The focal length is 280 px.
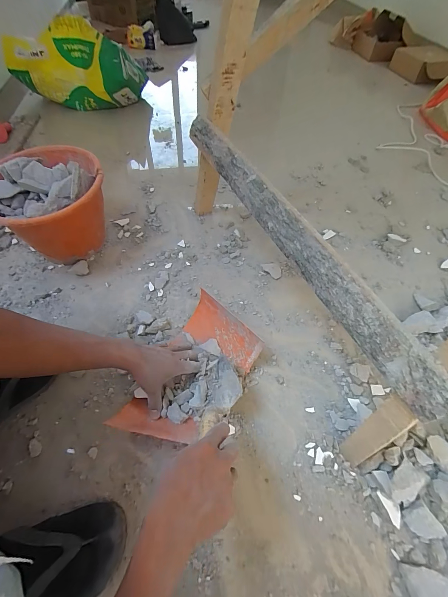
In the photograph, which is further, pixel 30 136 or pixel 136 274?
pixel 30 136

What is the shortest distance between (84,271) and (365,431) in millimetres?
690

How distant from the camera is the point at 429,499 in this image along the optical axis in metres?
0.50

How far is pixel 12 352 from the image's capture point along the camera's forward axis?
32.7 centimetres

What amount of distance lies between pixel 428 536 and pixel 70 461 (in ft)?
1.92

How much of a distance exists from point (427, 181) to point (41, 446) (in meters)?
1.34

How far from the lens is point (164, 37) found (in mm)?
1815

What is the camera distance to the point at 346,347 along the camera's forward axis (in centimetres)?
64.4

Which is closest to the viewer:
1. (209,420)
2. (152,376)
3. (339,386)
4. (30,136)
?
(209,420)

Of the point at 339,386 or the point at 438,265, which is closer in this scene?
the point at 339,386

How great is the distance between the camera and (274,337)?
0.66 metres

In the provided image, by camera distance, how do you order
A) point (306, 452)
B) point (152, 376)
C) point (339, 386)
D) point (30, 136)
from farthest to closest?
1. point (30, 136)
2. point (339, 386)
3. point (306, 452)
4. point (152, 376)

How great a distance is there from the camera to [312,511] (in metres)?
0.49

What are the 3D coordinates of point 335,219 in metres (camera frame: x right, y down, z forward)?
(0.342, -0.246, 0.866)

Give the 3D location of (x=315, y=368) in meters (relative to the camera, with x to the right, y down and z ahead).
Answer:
(0.195, 0.148, 0.619)

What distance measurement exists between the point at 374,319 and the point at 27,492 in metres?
0.60

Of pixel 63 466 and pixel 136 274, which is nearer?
pixel 63 466

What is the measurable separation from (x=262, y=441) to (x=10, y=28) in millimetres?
1595

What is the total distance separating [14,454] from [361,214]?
1.05 meters

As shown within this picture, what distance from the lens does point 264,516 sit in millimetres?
481

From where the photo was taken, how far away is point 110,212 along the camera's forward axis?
873mm

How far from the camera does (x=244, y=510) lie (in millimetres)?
484

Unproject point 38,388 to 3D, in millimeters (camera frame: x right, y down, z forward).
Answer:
(-367, 177, 548)
